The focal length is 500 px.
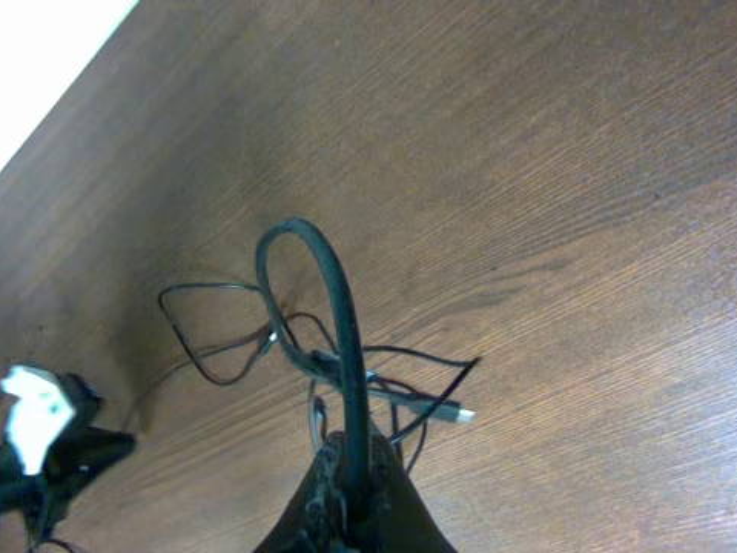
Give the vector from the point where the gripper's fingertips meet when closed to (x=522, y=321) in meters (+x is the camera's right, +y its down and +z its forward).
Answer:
(0.109, -0.003, 0.255)

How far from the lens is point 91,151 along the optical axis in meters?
0.52

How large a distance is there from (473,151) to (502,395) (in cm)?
17.6

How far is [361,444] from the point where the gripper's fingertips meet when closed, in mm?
15

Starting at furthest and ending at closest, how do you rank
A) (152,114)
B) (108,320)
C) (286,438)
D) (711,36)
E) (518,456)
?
(108,320), (152,114), (286,438), (518,456), (711,36)

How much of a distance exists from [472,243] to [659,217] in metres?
0.12

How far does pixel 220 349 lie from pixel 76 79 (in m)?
0.34

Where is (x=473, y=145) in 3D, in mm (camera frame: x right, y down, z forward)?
(75, -94, 356)

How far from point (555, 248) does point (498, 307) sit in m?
0.06

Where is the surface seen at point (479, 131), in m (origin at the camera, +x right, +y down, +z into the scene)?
(0.079, -0.103, 0.354)

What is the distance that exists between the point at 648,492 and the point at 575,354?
0.10m

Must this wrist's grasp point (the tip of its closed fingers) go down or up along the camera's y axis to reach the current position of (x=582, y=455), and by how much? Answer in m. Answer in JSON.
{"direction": "down", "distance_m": 0.087}

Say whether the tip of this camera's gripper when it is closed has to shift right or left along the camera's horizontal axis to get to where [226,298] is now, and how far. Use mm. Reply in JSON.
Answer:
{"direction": "left", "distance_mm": 129}

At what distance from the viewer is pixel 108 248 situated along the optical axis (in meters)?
0.52

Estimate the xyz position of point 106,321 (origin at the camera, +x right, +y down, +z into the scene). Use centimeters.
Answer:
(-27.9, 4.8, 52.5)

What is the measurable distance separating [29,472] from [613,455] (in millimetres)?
442

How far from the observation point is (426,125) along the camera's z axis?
0.37 m

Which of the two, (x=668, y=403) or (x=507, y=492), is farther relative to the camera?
(x=507, y=492)

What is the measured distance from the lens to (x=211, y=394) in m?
0.47

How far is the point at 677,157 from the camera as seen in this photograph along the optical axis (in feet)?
1.00

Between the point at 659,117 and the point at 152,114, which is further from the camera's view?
the point at 152,114

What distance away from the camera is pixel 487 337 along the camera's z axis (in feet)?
1.18

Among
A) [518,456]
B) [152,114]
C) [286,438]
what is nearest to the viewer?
[518,456]

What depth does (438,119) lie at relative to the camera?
36.6 cm

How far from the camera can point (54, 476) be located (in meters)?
0.40

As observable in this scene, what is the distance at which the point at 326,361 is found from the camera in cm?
41.5

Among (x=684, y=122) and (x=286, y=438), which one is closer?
(x=684, y=122)
